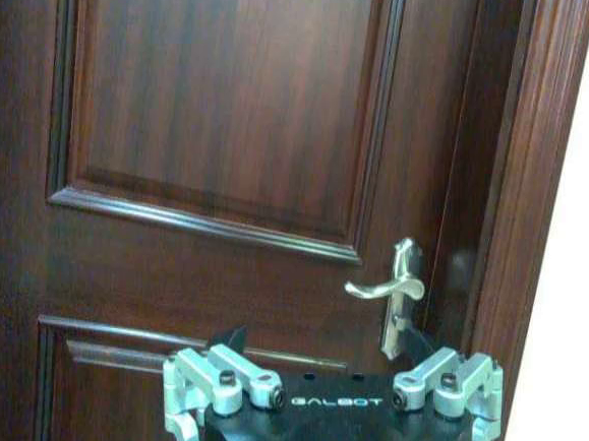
Guess how far the silver lever handle @ (397, 290) is from the lens. Measure in inches. Use a full sentence.
Answer:
Looking through the camera, the silver lever handle @ (397, 290) is about 18.7 in away.
Guess how far the spot at pixel (525, 61) is from the lens. Measure in inches. Use a full sentence.
Answer:
Looking through the camera, the spot at pixel (525, 61) is about 15.0 in away.
Guess how far the spot at pixel (416, 49) is from the lens. Measure in inches. Use a full sentence.
Answer:
Looking through the camera, the spot at pixel (416, 49) is about 18.5 in away.
Guess how far the spot at pixel (97, 378) is from the lens. Measure in inches. Use a full sentence.
Answer:
Looking through the camera, the spot at pixel (97, 378) is about 18.8 in away.
Guess how far the spot at pixel (450, 79) is from the lens. Measure in inches. Use a full sentence.
Answer:
Looking through the camera, the spot at pixel (450, 79) is about 18.8 in away.
Guess how far the spot at pixel (329, 117) is from the lens. Measure in inches. Use a full sentence.
Answer:
Looking through the camera, the spot at pixel (329, 117) is about 18.6 in away.
